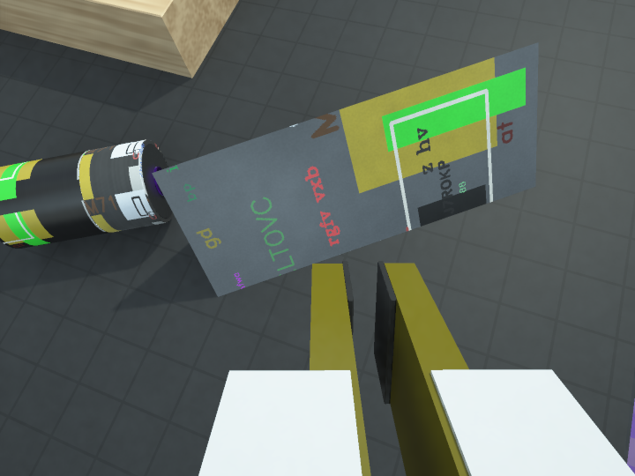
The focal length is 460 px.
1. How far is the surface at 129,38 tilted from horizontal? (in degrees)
90°
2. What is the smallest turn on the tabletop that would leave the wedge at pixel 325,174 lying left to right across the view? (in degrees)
18°
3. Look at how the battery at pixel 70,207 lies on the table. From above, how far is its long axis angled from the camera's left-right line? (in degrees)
8°
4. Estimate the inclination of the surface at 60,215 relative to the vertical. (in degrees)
36°
